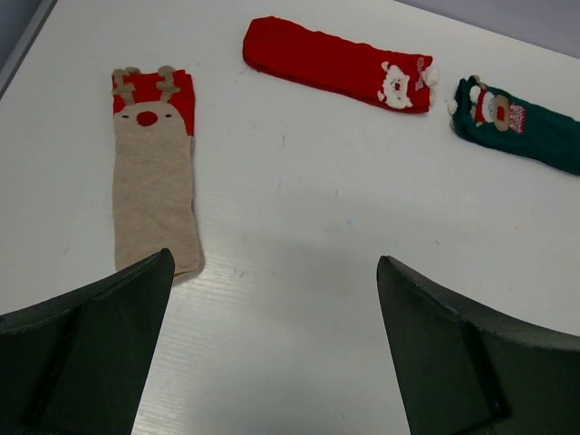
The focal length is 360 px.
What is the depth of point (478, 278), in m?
0.393
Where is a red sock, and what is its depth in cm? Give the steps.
Pixel: (391, 81)
Edge pixels: (243, 40), (430, 88)
Size in pixels = √((430 - 243)² + (88 - 40)²) = 193 px
True size ≈ 23.5 cm
Depth = focal length × true size / size in pixels = 360 × 23.5 / 193 = 43.8 cm
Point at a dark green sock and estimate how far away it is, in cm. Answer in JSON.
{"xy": [492, 118], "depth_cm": 44.7}
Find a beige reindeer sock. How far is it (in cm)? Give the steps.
Pixel: (154, 104)
Edge pixels: (113, 176), (192, 173)
Size in pixels = √((192 - 113)² + (176 - 173)²) = 79 px
True size ≈ 7.8 cm
Depth = focal length × true size / size in pixels = 360 × 7.8 / 79 = 35.5 cm
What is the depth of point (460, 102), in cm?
44.5
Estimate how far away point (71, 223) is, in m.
0.344
